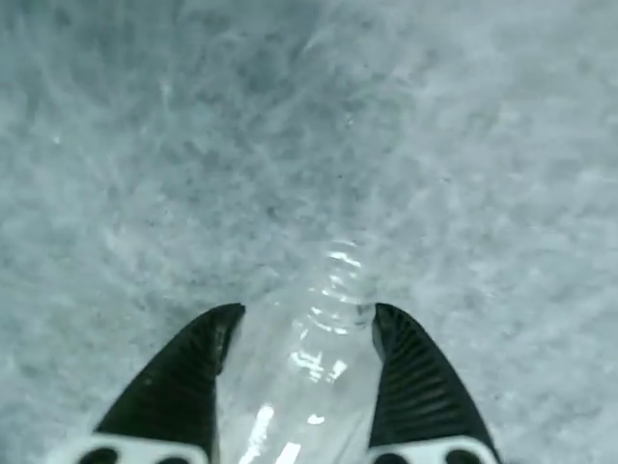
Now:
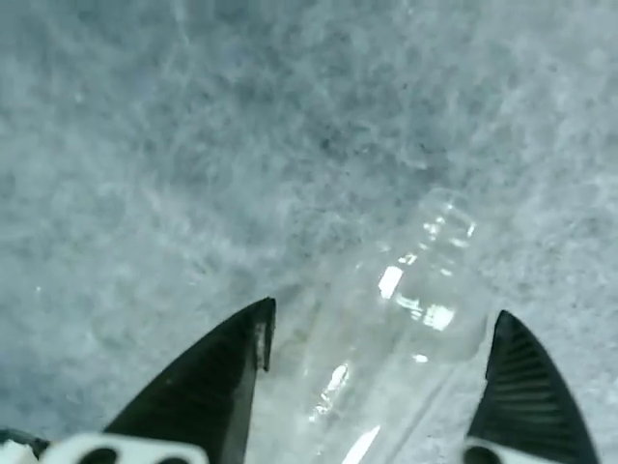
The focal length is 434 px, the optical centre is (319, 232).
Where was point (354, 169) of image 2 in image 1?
[292, 234]
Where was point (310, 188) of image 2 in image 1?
[253, 245]
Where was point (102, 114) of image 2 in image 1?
[75, 157]
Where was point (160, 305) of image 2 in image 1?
[91, 336]
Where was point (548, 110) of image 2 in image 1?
[443, 210]
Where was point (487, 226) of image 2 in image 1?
[392, 293]
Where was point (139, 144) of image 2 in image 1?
[104, 187]
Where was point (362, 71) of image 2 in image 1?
[308, 159]
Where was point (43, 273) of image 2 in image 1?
out of view
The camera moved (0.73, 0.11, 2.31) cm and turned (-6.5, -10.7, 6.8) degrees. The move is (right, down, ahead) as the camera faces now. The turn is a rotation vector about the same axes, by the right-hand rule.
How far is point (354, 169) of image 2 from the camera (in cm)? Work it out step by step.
In image 1: (292, 234)
Lens distortion: small
Corrected for the turn = (292, 234) rotated by (6.5, 10.7, -6.8) degrees = (371, 183)
Shift in x = 371 - 354 = 17 px
Pixels from centre = 371 - 319 = 52 px
Depth = (focal length × move right - pixels from centre × move ahead) / shift = (434 × 0.73 - 52 × 2.31) / 17 = (316.82 - 120.12) / 17 = 196.7 / 17 = 11.6 cm
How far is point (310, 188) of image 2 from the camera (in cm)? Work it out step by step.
In image 1: (253, 245)
Lens distortion: small
Corrected for the turn = (253, 245) rotated by (6.5, 10.7, -6.8) degrees = (333, 199)
Shift in x = 333 - 310 = 23 px
Pixels from centre = 333 - 319 = 14 px
Depth = (focal length × move right - pixels from centre × move ahead) / shift = (434 × 0.73 - 14 × 2.31) / 23 = (316.82 - 32.34) / 23 = 284.48 / 23 = 12.4 cm
